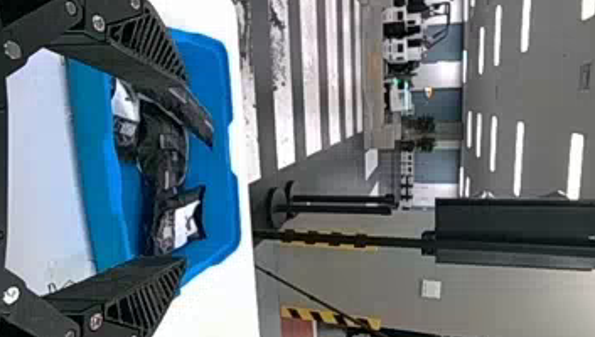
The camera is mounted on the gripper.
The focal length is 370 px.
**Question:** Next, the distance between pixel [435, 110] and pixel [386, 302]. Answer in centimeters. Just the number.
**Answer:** 921.0

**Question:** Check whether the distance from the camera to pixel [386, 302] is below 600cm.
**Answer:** Yes

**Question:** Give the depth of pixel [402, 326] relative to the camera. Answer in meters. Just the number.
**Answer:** 2.632

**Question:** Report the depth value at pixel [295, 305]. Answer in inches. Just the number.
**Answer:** 113.8

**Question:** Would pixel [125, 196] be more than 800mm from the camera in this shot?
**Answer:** No

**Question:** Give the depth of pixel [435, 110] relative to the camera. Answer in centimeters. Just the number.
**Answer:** 1071.9

